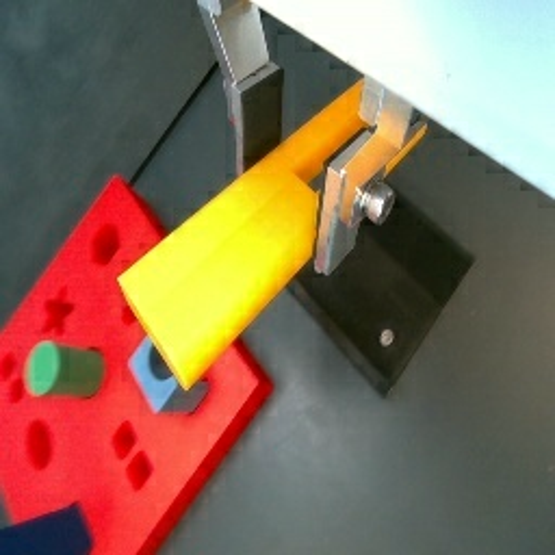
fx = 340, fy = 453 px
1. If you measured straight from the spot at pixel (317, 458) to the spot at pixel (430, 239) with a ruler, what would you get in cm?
16.7cm
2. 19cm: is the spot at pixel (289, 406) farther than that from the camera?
Yes
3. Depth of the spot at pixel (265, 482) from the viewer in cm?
30.0cm
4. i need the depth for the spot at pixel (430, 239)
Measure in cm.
27.2cm
